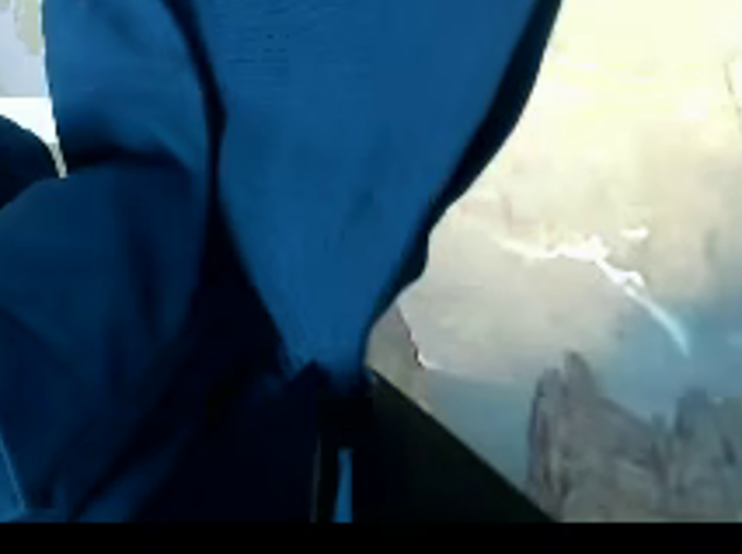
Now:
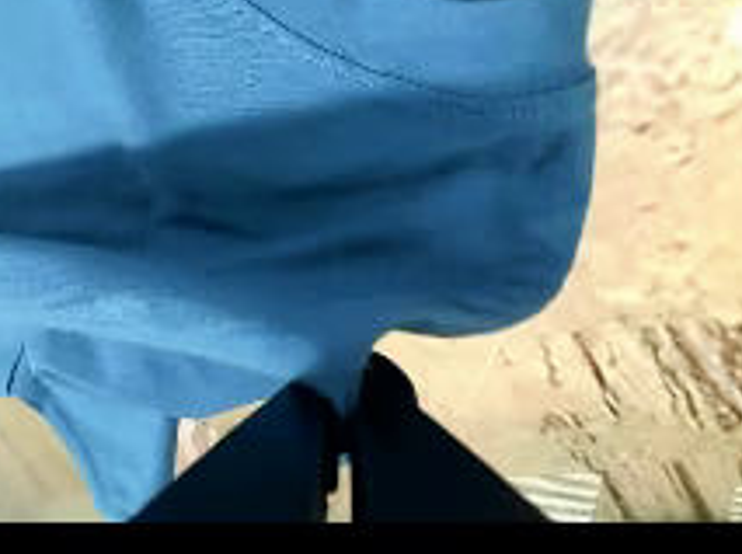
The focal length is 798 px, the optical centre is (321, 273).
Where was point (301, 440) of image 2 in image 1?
on the gripper
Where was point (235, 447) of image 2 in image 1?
on the gripper
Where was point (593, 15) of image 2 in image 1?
out of view
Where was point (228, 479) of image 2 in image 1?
on the gripper
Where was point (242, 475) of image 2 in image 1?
on the gripper
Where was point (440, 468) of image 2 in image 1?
on the gripper
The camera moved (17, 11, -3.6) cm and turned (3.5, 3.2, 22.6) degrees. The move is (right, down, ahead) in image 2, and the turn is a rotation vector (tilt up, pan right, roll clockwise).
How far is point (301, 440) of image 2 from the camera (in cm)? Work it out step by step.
In image 1: it moves with the camera, so can't triangulate
Depth ≈ 14.4 cm
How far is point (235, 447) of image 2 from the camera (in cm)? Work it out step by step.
In image 1: it moves with the camera, so can't triangulate
Depth ≈ 13.8 cm
